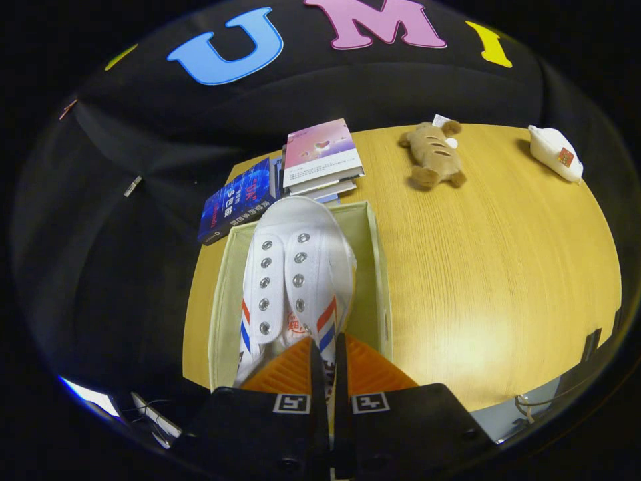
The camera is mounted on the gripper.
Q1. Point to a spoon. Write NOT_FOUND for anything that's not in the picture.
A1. NOT_FOUND

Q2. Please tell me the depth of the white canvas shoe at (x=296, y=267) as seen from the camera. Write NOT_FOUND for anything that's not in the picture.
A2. ~0.145 m.

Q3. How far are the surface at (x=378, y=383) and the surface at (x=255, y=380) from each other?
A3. ~0.058 m.

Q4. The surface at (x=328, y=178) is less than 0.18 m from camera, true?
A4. No.

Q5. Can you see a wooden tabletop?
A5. Yes.

